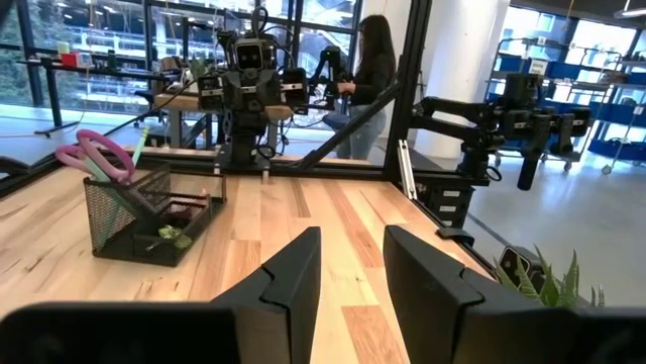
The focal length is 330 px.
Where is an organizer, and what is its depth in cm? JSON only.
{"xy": [126, 225], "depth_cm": 39.6}
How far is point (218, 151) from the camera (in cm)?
88.2
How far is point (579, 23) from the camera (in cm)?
413.2
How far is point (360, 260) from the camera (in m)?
0.464
